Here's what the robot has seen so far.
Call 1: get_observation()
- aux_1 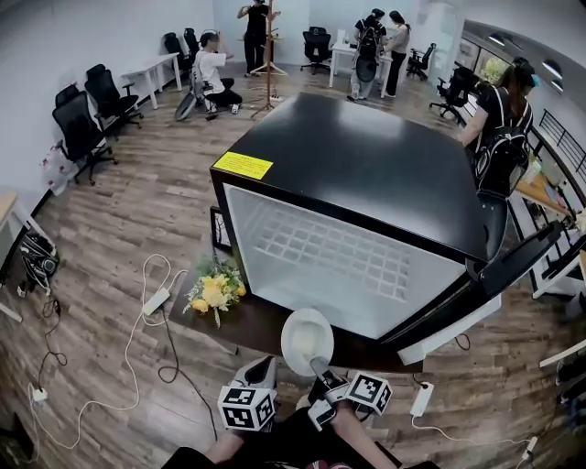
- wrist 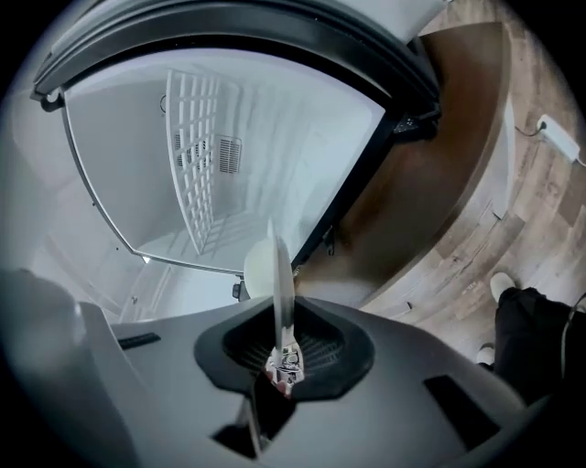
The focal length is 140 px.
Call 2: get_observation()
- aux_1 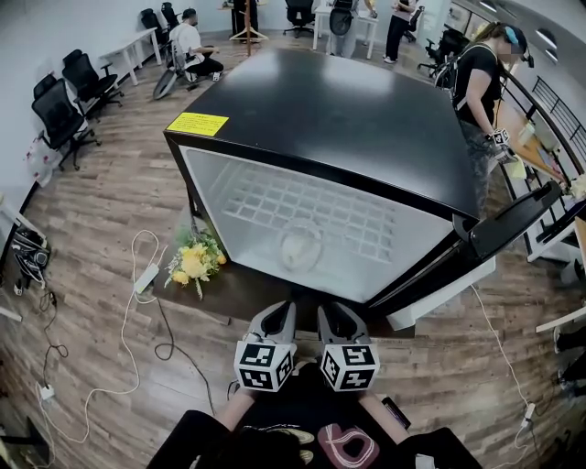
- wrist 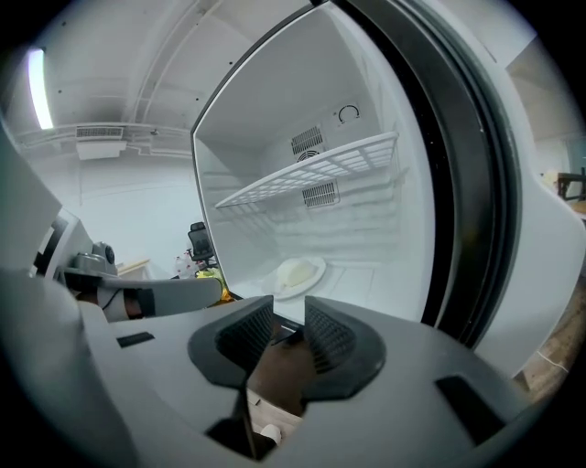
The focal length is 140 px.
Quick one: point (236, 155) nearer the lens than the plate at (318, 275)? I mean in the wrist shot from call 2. no
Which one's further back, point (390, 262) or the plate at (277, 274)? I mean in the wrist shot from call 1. point (390, 262)
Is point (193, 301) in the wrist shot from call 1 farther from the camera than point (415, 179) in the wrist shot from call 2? yes
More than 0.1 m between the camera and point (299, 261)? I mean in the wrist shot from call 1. yes
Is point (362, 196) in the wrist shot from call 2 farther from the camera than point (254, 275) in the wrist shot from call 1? yes
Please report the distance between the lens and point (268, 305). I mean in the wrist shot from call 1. about 0.092 m
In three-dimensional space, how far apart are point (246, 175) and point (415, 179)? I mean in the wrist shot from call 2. about 0.398 m
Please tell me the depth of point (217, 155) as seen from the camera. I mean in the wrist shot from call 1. about 0.304 m
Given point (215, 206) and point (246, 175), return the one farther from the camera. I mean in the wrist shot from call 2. point (246, 175)
